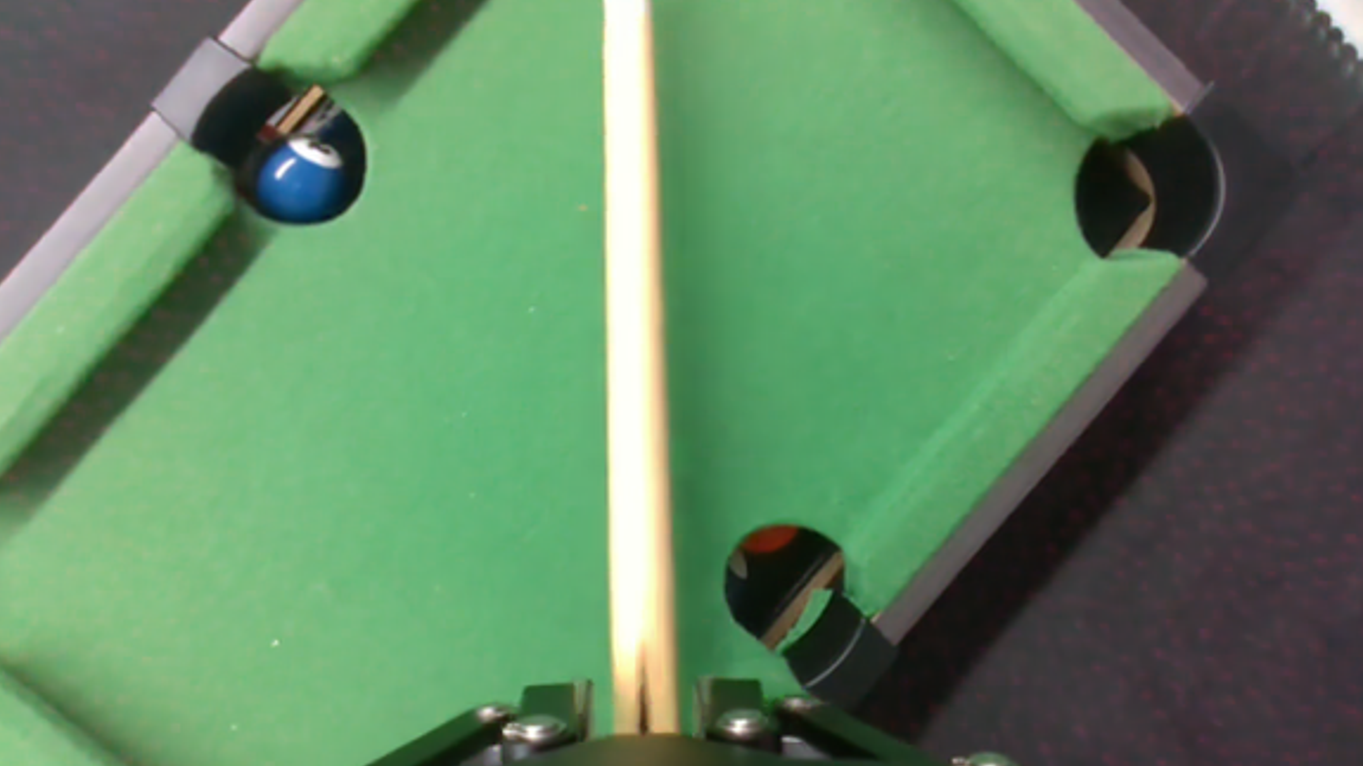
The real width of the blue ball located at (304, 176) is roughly 23 millimeters.
